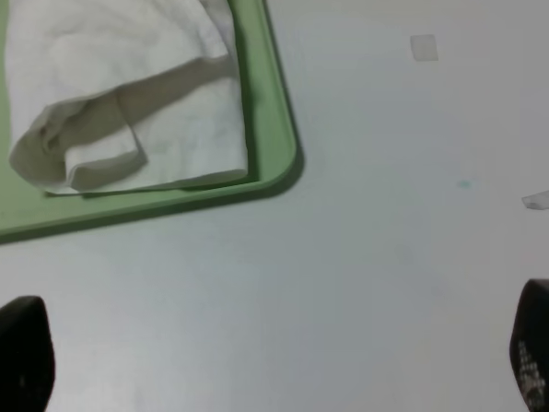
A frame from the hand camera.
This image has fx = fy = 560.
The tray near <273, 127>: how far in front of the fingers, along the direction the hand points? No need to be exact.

0.32 meters

